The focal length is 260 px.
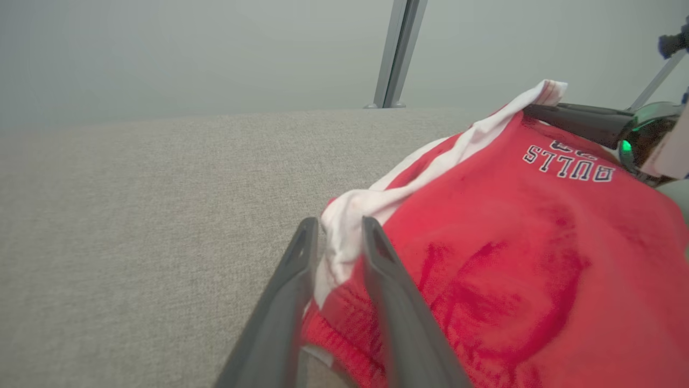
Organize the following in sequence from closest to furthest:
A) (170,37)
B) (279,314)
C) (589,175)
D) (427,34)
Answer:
(279,314), (589,175), (170,37), (427,34)

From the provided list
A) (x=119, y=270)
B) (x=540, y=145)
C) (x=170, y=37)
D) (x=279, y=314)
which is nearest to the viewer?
(x=279, y=314)

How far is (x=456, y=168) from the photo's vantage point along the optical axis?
0.522 ft

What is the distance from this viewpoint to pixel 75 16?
0.346 metres

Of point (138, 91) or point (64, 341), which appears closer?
point (64, 341)

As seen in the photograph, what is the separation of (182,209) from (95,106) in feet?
1.525

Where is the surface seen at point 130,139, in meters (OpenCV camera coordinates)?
(-0.174, -0.054, 0.208)

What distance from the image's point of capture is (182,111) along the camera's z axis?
1.594 feet

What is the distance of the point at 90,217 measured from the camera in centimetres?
14.3

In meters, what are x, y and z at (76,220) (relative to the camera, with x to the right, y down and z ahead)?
(-0.151, 0.007, 0.141)

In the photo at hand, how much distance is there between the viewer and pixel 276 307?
2.62 inches

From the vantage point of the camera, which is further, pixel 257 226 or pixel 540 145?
pixel 540 145

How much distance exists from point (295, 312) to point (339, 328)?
0.034 metres

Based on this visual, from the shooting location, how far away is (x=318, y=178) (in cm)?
18.8

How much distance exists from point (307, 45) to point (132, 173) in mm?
416

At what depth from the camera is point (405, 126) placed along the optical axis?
10.62 inches

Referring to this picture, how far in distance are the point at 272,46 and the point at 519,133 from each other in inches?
16.83

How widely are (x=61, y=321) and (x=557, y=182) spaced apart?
0.950 ft

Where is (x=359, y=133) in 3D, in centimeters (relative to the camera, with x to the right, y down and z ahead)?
(1.4, -6.9, 25.0)

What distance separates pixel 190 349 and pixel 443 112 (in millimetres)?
321

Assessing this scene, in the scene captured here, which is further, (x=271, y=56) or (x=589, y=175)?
(x=271, y=56)

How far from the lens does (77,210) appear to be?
0.481ft

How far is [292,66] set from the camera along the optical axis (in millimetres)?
495
